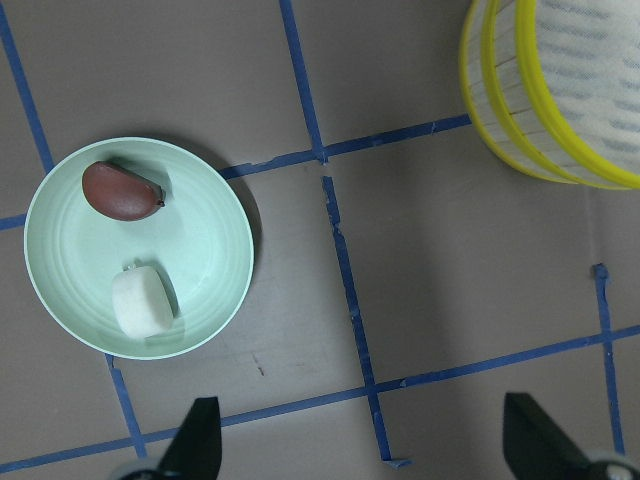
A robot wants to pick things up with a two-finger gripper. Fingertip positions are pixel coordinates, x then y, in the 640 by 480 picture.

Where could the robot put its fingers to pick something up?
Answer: [[130, 257], [168, 335]]

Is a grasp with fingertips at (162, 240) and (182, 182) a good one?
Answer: No

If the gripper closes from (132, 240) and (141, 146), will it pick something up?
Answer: Yes

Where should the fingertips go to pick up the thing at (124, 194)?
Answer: [[116, 225], [143, 162]]

